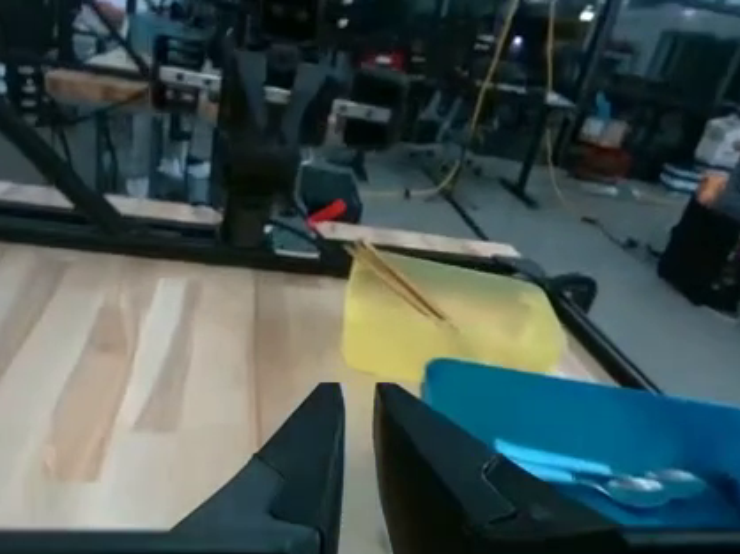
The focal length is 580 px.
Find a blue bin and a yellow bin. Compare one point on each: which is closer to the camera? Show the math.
Blue bin: at (634, 430), depth ≈ 42.3 cm
Yellow bin: at (485, 308), depth ≈ 57.8 cm
Depths: 42.3 < 57.8
Closer: blue bin
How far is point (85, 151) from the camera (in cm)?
169.0
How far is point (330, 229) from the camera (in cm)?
79.4
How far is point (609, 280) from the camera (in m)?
3.23
